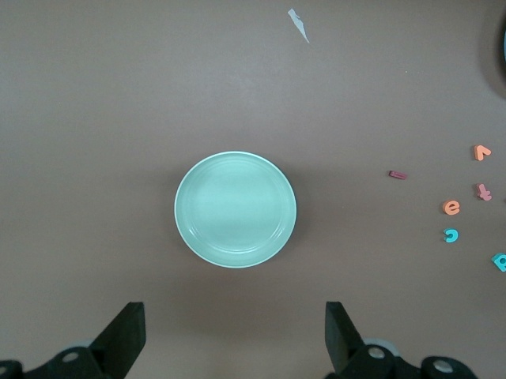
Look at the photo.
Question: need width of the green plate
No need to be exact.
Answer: 20 centimeters.

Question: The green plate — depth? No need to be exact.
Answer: 51 centimeters.

